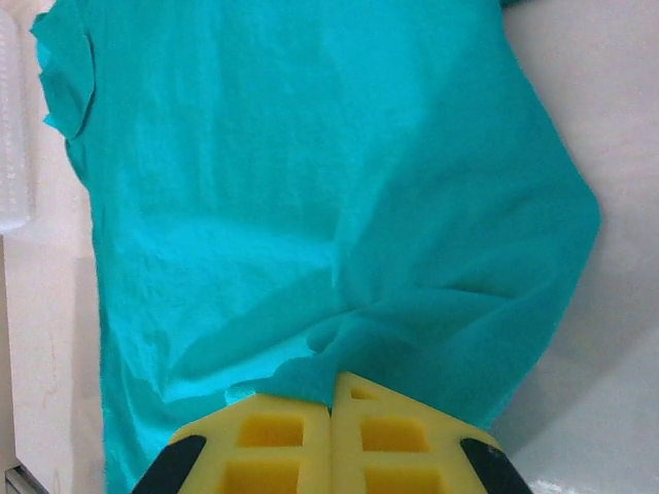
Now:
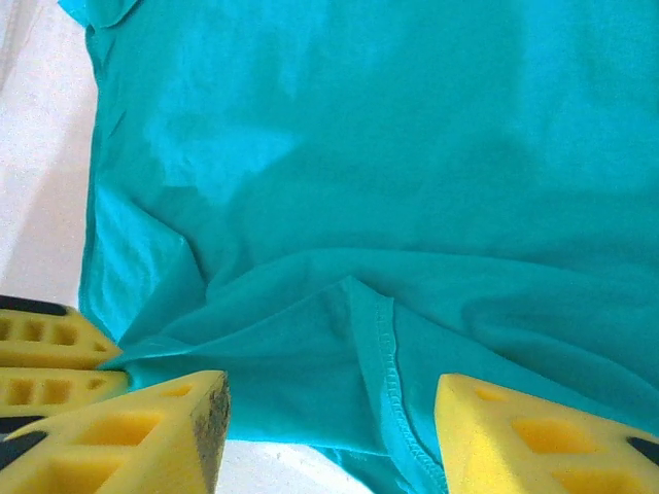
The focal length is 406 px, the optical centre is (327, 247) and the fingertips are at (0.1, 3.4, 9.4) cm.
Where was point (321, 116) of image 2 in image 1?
[240, 190]
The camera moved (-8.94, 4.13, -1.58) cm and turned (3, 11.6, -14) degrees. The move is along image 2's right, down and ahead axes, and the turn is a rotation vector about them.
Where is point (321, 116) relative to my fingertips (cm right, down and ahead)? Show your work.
Same point in image 1: (240, 190)
Lens distortion: small
With the camera's turn undone = (240, 190) rotated by (-3, -11.6, 14) degrees = (166, 178)
Parallax in x = 166 − 321 = -155 px
Pixels from centre = 166 − 327 = -161 px
Depth = (focal length × move right − pixels from centre × move ahead) / parallax = (406 × (-8.94) − (-161) × (-1.58)) / (-155) = (-3629.64 − 254.38) / (-155) = -3884.02 / (-155) = 25.1 cm
Right of the camera = (x − centre x) × depth / focal length = (321 − 327) × 25.1 / 406 = -0.4 cm
Down from the camera = (y − centre y) × depth / focal length = (116 − 247) × 25.1 / 406 = -8.1 cm
From the fingertips = (right, down, depth) − fingertips = (-0.4, -8.1, 25.1) − (0.1, 3.4, 9.4) = (-0.5, -11.5, 15.7) cm
If I closed now, would that point be between the fingertips? no
